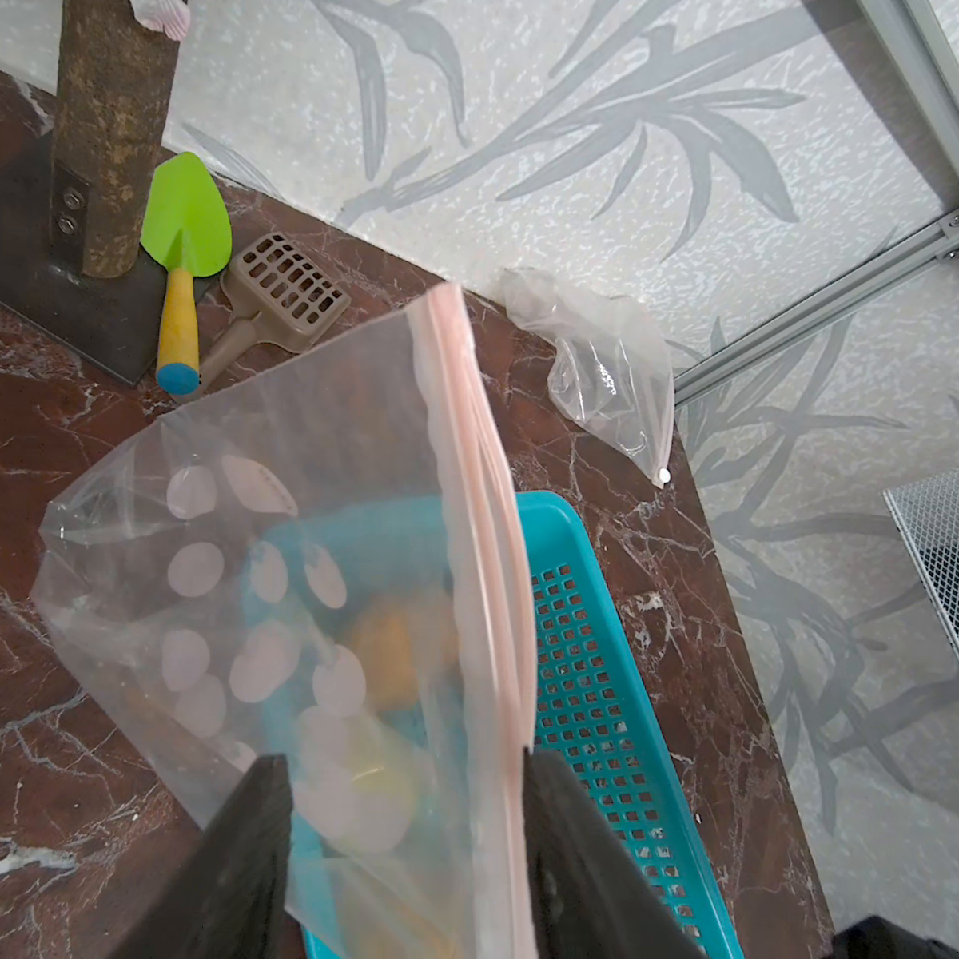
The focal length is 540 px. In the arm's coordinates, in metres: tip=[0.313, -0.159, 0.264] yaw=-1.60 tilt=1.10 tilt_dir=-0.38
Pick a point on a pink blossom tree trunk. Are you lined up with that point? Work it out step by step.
Pink blossom tree trunk: pixel (109, 133)
Where the gripper would land, going straight down: (132, 800)
Error right in the image ≈ -0.101 m
Error up in the image ≈ 0.283 m
Image right, in the arm's axes = (cos(yaw), sin(yaw)) = (cos(-1.60), sin(-1.60)) = (-0.029, -1.000)
Image up, in the arm's axes = (-sin(yaw), cos(yaw)) = (1.000, -0.029)
Move = error right · image right + error up · image up = -0.101 · (-0.029, -1.000) + 0.283 · (1.000, -0.029) = (0.286, 0.093) m
Goal = tip + move = (0.313, -0.159) + (0.286, 0.093) = (0.599, -0.066) m
Distance to move = √(0.286² + 0.093²) = 0.301 m
Lined up (within 0.02 m)? 0.301 ≥ 0.02, so no
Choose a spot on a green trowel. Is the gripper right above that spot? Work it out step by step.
Green trowel: pixel (185, 217)
Where the gripper would land, going straight down: (132, 800)
Error right in the image ≈ -0.055 m, ignoring height (the point only appears right of the landing spot because of the viewpoint)
Error up in the image ≈ 0.371 m
Image right, in the arm's axes = (cos(yaw), sin(yaw)) = (cos(-1.60), sin(-1.60)) = (-0.029, -1.000)
Image up, in the arm's axes = (-sin(yaw), cos(yaw)) = (1.000, -0.029)
Move = error right · image right + error up · image up = -0.055 · (-0.029, -1.000) + 0.371 · (1.000, -0.029) = (0.373, 0.044) m
Goal = tip + move = (0.313, -0.159) + (0.373, 0.044) = (0.686, -0.115) m
Distance to move = √(0.373² + 0.044²) = 0.376 m
Lined up (within 0.02 m)? 0.376 ≥ 0.02, so no
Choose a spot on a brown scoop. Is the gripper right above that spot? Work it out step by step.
Brown scoop: pixel (284, 289)
Where the gripper would land, going straight down: (132, 800)
Error right in the image ≈ 0.029 m
Error up in the image ≈ 0.340 m
Image right, in the arm's axes = (cos(yaw), sin(yaw)) = (cos(-1.60), sin(-1.60)) = (-0.029, -1.000)
Image up, in the arm's axes = (-sin(yaw), cos(yaw)) = (1.000, -0.029)
Move = error right · image right + error up · image up = 0.029 · (-0.029, -1.000) + 0.340 · (1.000, -0.029) = (0.339, -0.039) m
Goal = tip + move = (0.313, -0.159) + (0.339, -0.039) = (0.652, -0.198) m
Distance to move = √(0.339² + (-0.039)²) = 0.341 m
Lined up (within 0.02 m)? 0.341 ≥ 0.02, so no
